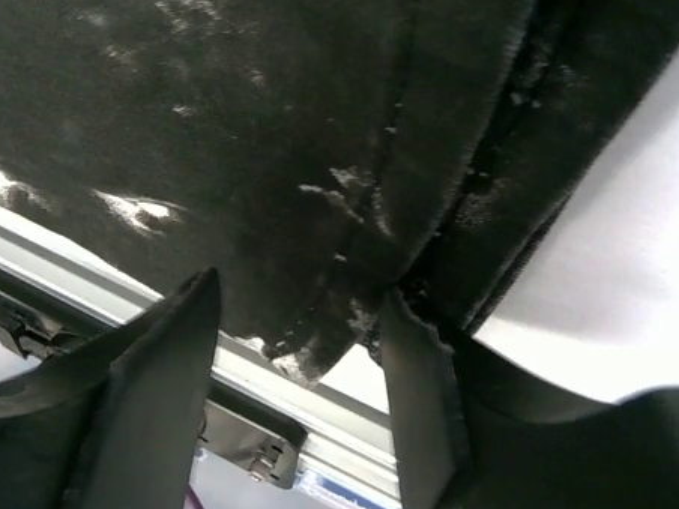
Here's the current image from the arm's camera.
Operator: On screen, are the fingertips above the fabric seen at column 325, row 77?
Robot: no
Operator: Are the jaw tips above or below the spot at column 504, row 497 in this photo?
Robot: above
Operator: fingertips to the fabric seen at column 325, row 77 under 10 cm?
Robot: yes
